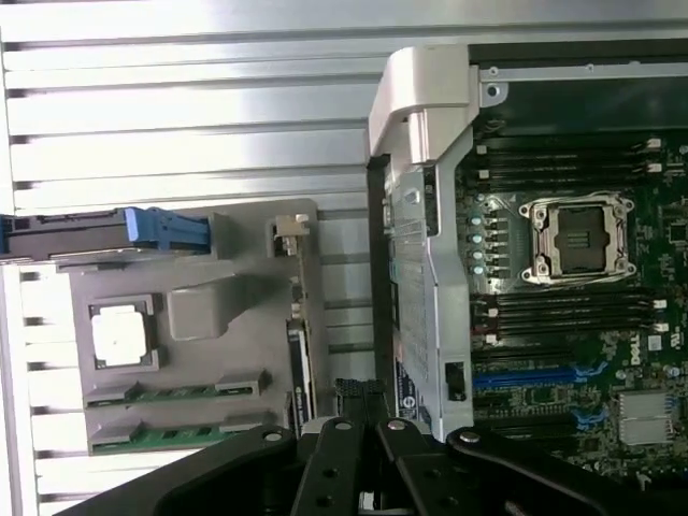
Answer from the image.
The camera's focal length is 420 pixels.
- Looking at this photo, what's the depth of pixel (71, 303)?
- Around 37.1 cm
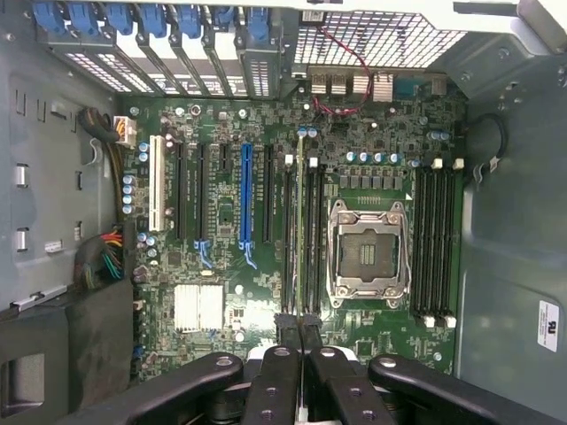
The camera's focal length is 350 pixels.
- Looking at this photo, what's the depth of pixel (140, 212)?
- Around 32.7 cm
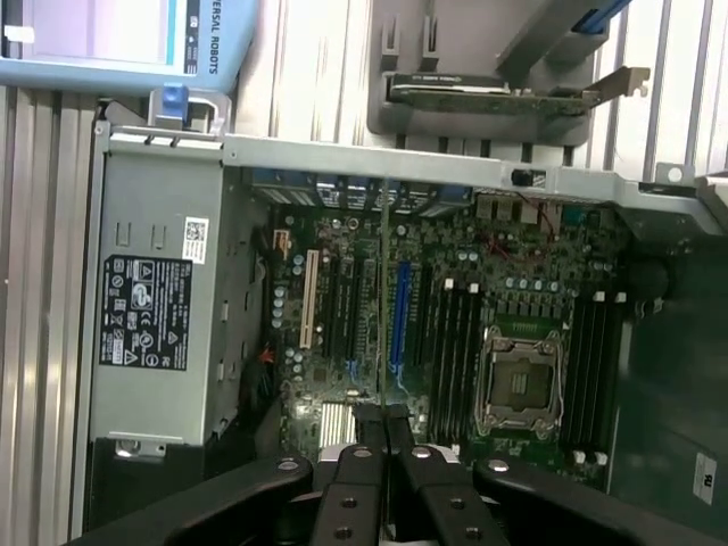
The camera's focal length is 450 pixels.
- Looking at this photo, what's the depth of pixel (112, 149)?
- Around 24.6 cm
